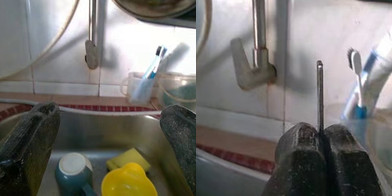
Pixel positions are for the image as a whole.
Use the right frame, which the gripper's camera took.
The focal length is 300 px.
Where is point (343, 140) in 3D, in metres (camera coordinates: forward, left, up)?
(0.083, -0.014, -0.012)

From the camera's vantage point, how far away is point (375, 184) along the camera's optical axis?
0.064 meters

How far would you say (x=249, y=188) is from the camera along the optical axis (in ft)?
1.306

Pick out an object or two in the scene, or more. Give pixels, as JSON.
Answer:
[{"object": "thin metal utensil", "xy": [319, 94]}]

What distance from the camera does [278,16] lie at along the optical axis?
1.417 feet

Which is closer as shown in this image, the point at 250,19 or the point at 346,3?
the point at 346,3

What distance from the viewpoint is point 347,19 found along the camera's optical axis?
15.58 inches

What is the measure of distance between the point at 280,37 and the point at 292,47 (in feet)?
0.075

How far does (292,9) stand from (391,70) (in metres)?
0.177

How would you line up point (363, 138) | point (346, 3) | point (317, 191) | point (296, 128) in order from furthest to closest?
point (346, 3) > point (363, 138) > point (296, 128) > point (317, 191)

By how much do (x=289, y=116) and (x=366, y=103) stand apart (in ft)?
0.497

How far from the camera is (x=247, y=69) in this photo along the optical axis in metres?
0.390

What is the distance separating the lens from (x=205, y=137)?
0.485 meters

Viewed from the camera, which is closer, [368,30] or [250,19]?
[368,30]

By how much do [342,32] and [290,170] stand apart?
0.357 meters

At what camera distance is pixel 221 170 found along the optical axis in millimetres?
414

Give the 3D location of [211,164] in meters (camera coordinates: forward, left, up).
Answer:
(0.421, 0.118, -0.095)

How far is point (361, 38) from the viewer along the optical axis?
1.291ft
